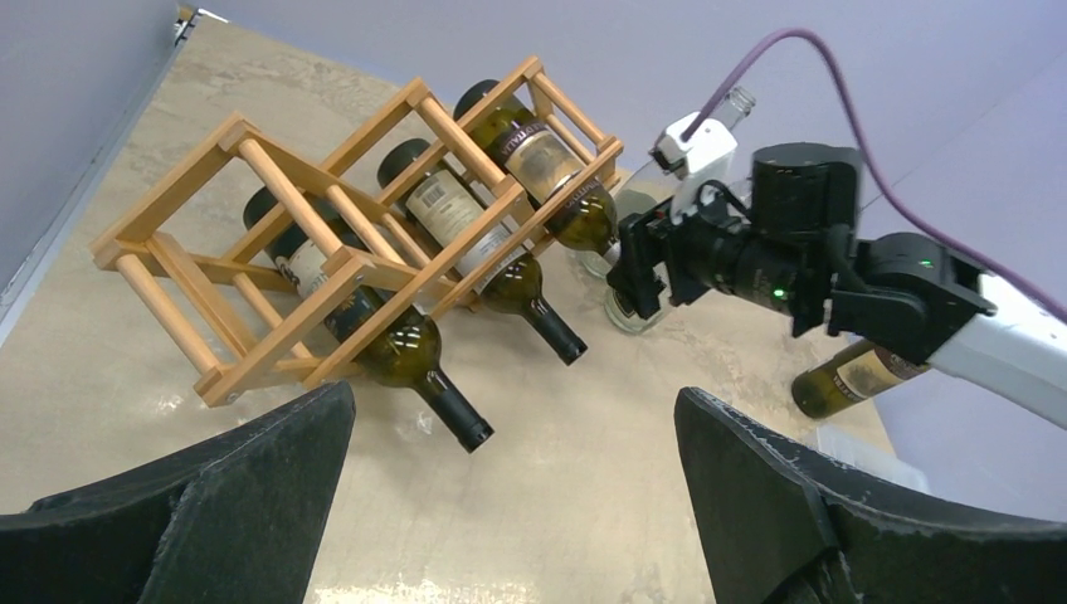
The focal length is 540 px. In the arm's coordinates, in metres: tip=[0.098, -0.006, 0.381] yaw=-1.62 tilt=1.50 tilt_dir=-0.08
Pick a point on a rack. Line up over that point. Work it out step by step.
Rack: pixel (315, 239)
Spot straight below the gripper: (321, 599)
Gap right in the picture ≈ -0.072 m
Gap up in the picture ≈ 0.154 m
Picture right, in the arm's axes = (cos(yaw), sin(yaw)) = (cos(-1.62), sin(-1.62)) = (-0.049, -0.999)
Picture up, in the arm's axes = (-sin(yaw), cos(yaw)) = (0.999, -0.049)
Move = gap right × picture right + gap up × picture up = -0.072 × (-0.049, -0.999) + 0.154 × (0.999, -0.049) = (0.157, 0.064) m
Goal = tip + move = (0.098, -0.006) + (0.157, 0.064) = (0.255, 0.058) m
Length of the move = √(0.157² + 0.064²) = 0.170 m
Already lined up (within 0.02 m)? 0.170 ≥ 0.02, so no
